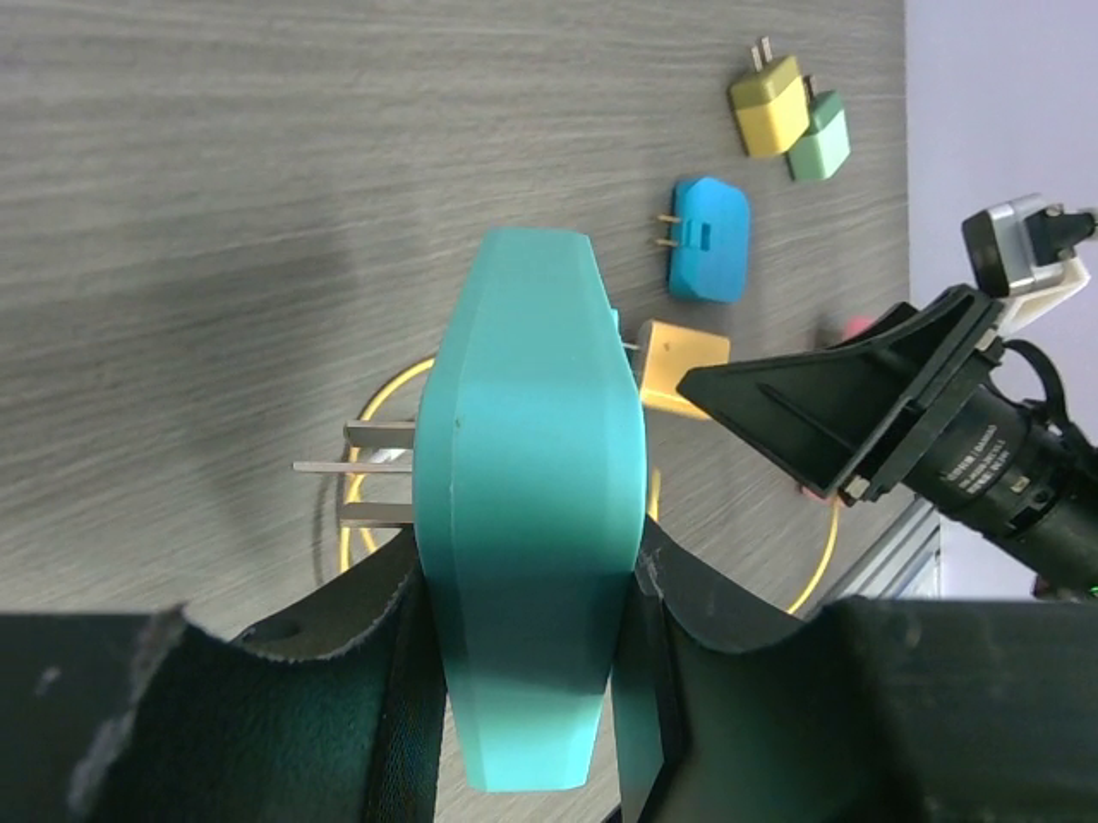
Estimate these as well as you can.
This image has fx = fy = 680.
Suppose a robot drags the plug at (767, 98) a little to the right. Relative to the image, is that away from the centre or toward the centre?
Away from the centre
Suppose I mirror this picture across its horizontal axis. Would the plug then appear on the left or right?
Right
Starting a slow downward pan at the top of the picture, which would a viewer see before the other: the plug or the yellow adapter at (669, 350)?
The plug
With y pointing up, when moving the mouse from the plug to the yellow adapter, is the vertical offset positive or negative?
Negative
